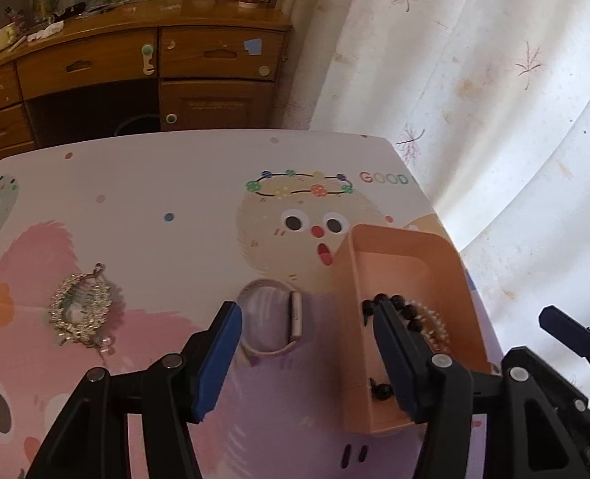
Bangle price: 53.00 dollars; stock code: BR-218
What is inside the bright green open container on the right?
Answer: The container is pinkish-orange, not green; it holds beaded jewellery.
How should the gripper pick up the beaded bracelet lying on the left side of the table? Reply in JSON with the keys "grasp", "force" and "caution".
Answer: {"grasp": "pinch the beaded band from above", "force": "light", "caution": "avoid pulling on the dangling beads"}
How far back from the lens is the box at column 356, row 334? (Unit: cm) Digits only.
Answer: 19.9
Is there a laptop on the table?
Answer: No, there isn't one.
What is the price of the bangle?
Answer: The bangle costs 53.00 dollars.
